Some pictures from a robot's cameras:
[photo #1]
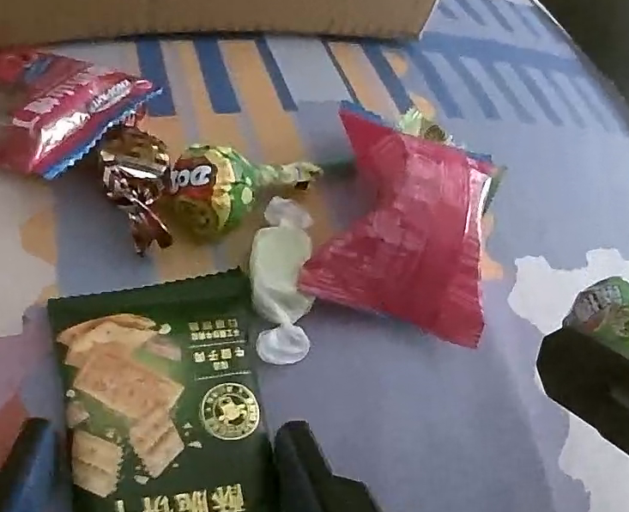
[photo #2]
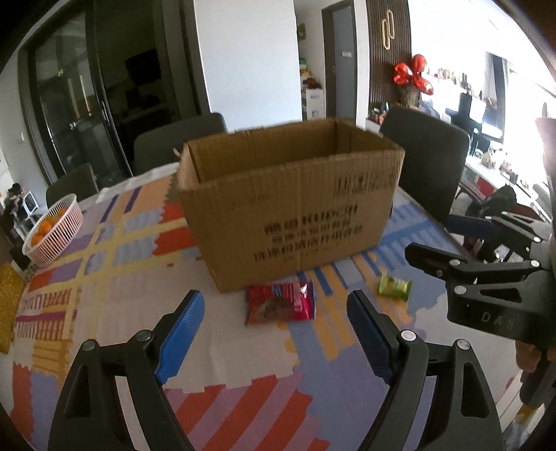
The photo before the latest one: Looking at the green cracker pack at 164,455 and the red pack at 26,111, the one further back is the red pack.
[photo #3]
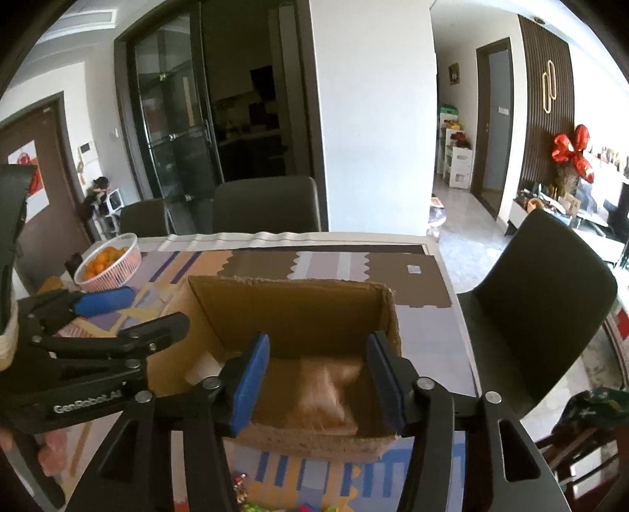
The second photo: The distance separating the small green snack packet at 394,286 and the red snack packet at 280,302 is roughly 14 centimetres.
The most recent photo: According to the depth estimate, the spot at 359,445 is 12 centimetres from the camera.
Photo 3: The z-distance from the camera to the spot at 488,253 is 169 centimetres.
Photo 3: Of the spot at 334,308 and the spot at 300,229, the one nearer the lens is the spot at 334,308.
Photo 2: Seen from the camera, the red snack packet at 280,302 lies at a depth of 23 centimetres.
